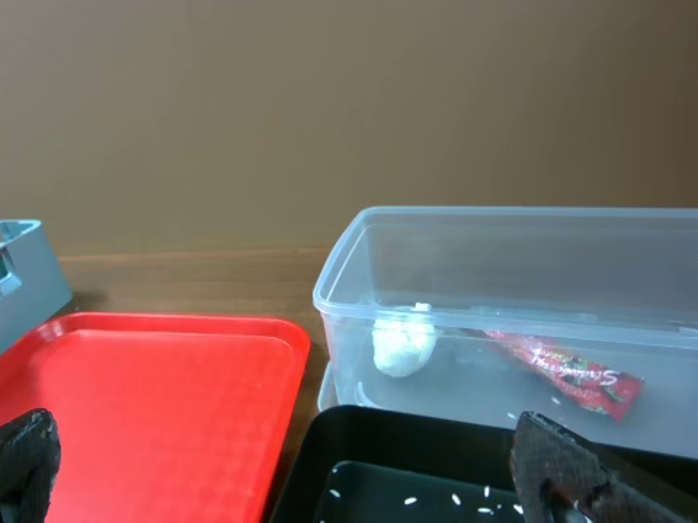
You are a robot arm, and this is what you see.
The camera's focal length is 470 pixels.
Does the black tray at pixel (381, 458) lie closer than 30 cm to the tips of the claw? (yes/no)
Answer: Yes
